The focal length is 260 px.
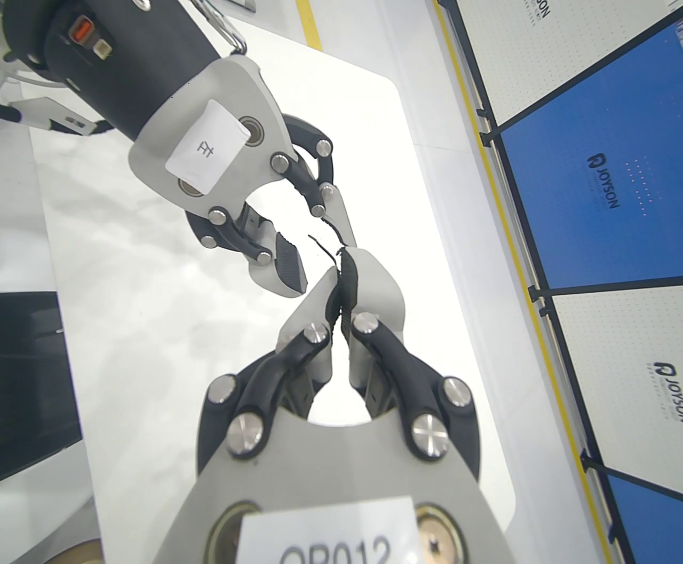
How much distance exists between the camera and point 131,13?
79 millimetres

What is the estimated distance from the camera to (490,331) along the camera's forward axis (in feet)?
5.371

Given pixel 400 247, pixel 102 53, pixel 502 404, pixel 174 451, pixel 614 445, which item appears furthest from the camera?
pixel 614 445

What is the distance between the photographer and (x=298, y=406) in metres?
0.080

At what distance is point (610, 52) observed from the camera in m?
1.454

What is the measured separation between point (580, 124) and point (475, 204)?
0.825 meters

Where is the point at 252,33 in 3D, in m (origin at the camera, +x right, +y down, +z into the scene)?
(-0.149, -0.378, 0.377)

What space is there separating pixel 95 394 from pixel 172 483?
0.112 meters

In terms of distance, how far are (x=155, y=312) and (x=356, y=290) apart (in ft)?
0.832

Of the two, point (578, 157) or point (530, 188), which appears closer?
point (578, 157)

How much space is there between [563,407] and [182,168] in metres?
2.711

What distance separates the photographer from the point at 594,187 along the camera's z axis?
5.393ft

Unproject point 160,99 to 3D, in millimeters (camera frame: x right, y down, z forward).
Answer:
(-72, -67, 92)

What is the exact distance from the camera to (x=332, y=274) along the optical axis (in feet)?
0.399

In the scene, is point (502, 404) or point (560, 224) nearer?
point (502, 404)

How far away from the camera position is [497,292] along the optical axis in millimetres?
1760

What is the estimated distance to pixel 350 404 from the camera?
349mm
